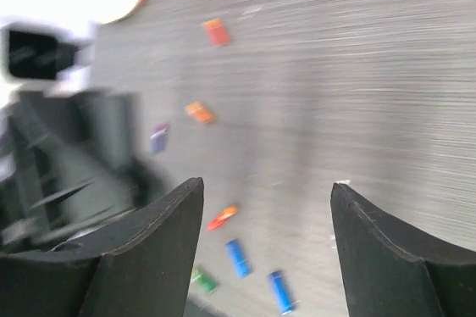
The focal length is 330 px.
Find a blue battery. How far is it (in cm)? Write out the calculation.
Pixel: (285, 304)
Edges: (272, 273), (288, 312)
Span in pixels = sqrt((288 - 272)**2 + (312 - 273)**2) = 42 px
Real span ~ 4.1 cm
Distance from the camera = focal length * real span / span in pixels = 330 * 4.1 / 42 = 32.2 cm
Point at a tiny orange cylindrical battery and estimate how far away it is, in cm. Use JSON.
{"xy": [195, 109], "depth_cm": 44.3}
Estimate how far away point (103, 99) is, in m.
0.189
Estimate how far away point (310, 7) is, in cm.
35.8
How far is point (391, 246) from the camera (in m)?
0.079
